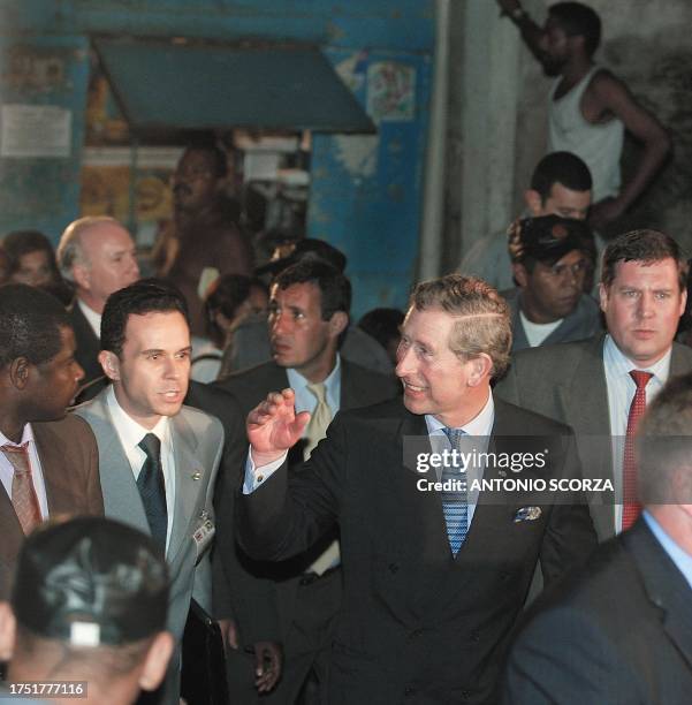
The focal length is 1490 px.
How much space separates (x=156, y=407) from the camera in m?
4.51

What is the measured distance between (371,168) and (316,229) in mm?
537

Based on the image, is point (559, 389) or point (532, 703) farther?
point (559, 389)

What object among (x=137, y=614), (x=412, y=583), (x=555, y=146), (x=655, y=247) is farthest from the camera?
(x=555, y=146)

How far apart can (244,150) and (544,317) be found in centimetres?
364

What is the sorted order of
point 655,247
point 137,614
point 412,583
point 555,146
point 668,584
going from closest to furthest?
1. point 137,614
2. point 668,584
3. point 412,583
4. point 655,247
5. point 555,146

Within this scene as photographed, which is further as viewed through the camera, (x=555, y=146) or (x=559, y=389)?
(x=555, y=146)

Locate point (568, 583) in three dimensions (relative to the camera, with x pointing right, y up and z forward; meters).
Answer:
(0.44, -0.46, 2.94)

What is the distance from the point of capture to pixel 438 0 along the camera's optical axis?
31.3ft

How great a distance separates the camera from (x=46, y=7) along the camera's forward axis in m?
9.07

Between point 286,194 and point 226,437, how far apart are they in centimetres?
456

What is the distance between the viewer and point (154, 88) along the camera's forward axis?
912 cm

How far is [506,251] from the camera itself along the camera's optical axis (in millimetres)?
7145

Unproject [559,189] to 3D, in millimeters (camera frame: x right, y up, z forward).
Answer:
(1015, 776, 7082)

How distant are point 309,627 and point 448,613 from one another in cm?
143

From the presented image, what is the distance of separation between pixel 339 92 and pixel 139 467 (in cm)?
536

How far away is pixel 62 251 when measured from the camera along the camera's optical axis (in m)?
6.52

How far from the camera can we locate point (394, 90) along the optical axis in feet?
31.4

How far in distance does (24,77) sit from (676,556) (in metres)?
6.92

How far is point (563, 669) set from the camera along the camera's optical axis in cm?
284

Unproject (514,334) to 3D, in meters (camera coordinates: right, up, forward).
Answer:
(0.69, 0.07, 6.11)

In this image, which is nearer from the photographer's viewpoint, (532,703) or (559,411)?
(532,703)

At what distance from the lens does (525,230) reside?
637 centimetres
